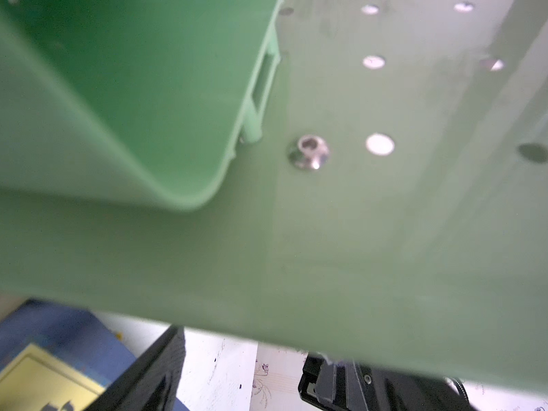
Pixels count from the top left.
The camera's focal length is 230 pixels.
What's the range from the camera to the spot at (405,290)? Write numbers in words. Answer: four centimetres
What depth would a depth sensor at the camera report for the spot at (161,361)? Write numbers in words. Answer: eight centimetres
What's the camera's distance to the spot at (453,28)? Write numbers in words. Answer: seven centimetres
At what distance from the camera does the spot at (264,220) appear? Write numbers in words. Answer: four centimetres
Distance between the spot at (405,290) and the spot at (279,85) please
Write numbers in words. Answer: six centimetres
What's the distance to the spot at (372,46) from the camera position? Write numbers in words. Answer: seven centimetres
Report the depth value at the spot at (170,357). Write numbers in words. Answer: eight centimetres
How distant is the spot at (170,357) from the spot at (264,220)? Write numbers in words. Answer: seven centimetres
